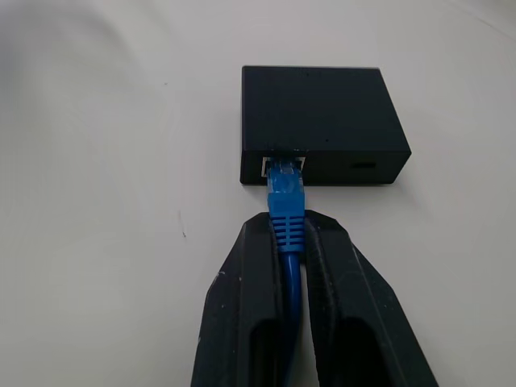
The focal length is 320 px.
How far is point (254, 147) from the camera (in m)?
0.101
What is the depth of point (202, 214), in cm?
10.8
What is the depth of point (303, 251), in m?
0.087
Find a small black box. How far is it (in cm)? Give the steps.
Location: (320, 123)
Edge pixels: (241, 125), (401, 125)
Span in the image = 401 - 241 = 160 px
Real span ≈ 5.4 cm
Distance = focal length · real span / span in the image = 320 · 5.4 / 160 = 10.8 cm
